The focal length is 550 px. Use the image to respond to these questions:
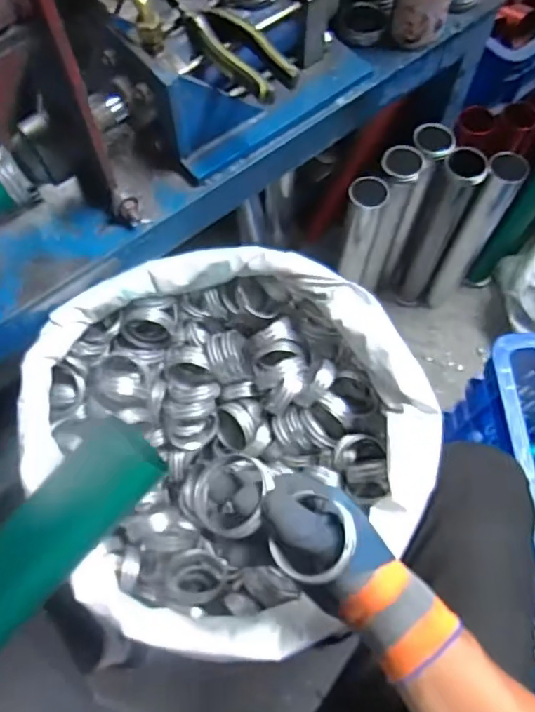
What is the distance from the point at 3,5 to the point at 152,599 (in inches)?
20.87

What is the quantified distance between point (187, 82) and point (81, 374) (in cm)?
31.7

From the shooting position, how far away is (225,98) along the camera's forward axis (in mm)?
571

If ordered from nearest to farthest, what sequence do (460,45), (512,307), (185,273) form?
1. (185,273)
2. (460,45)
3. (512,307)

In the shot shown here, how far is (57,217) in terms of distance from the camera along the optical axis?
1.852ft

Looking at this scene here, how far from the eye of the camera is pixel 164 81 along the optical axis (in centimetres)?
50.1

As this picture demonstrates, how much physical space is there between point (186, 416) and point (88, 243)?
0.21 metres

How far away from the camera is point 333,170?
3.376 feet

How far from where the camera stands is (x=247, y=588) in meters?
0.52

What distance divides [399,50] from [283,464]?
50.8cm

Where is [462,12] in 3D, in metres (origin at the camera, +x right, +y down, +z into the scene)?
(0.231, -0.409, 0.684)

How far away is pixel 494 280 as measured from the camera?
3.603 feet

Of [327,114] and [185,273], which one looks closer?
[185,273]

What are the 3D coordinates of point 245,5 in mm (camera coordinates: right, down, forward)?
(-24, -358, 572)

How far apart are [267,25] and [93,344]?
1.217 feet

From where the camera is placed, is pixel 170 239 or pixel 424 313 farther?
pixel 424 313

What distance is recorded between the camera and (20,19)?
0.39 metres

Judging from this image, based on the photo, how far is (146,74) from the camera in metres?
0.51

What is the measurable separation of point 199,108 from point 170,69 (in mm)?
43

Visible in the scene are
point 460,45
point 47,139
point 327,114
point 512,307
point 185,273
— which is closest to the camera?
point 47,139

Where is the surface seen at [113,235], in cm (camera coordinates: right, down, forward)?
(-15.7, -12.2, 55.5)

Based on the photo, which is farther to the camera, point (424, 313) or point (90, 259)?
point (424, 313)

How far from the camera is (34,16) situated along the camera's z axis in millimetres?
390
